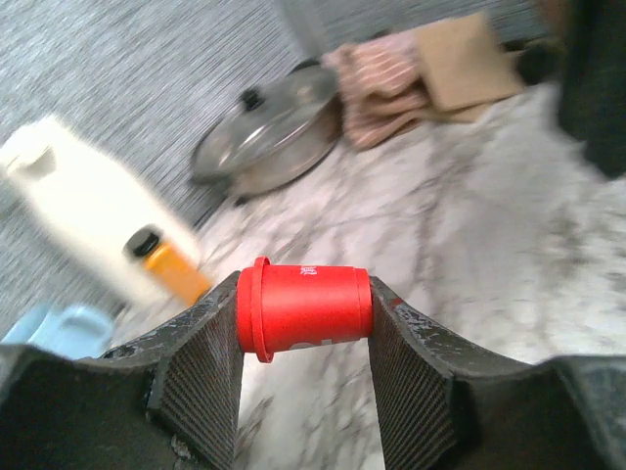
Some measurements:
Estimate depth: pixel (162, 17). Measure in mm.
610 mm
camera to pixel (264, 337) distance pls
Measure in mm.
125 mm
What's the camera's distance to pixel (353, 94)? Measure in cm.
50.5 cm
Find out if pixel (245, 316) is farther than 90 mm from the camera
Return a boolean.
true
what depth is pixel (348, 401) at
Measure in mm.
295 mm
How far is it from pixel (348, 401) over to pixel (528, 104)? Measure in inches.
15.3 in
